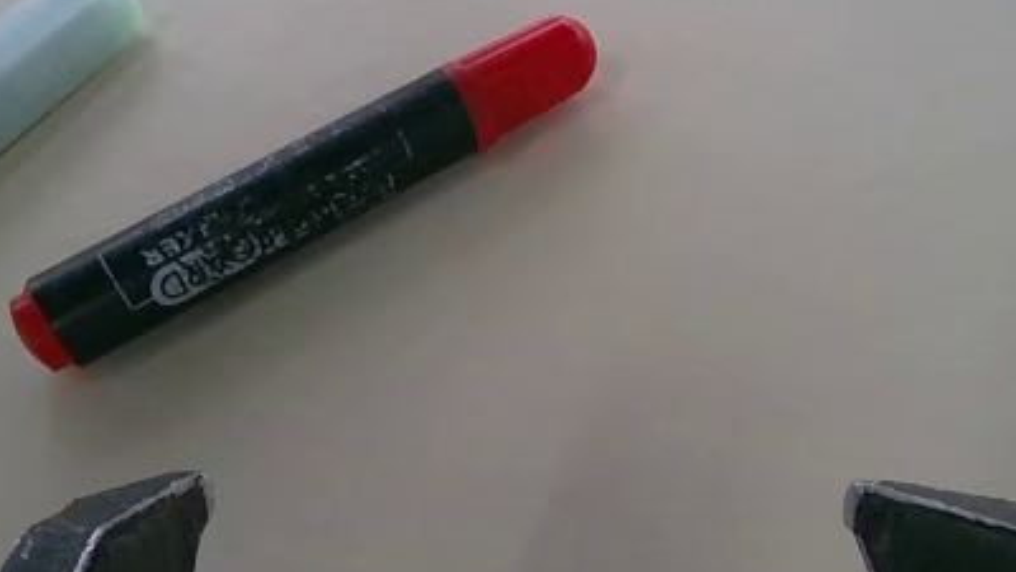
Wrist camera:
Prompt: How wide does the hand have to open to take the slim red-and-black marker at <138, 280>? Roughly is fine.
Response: 2 cm

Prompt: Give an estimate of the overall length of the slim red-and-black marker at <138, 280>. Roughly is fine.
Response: 12 cm

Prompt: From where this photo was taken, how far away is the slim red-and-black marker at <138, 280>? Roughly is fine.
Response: 18 cm

